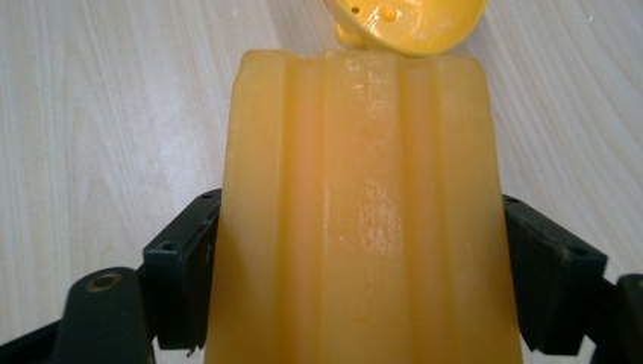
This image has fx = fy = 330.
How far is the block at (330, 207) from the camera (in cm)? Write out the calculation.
Actual size ≈ 6.7 cm
Edges: (222, 207), (502, 207)
Size in pixels = 502 - 222 = 280 px
Depth = focal length · actual size / size in pixels = 330 · 6.7 / 280 = 7.9 cm
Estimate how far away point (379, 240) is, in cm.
7.5
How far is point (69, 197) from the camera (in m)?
0.174
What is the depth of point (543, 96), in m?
0.188
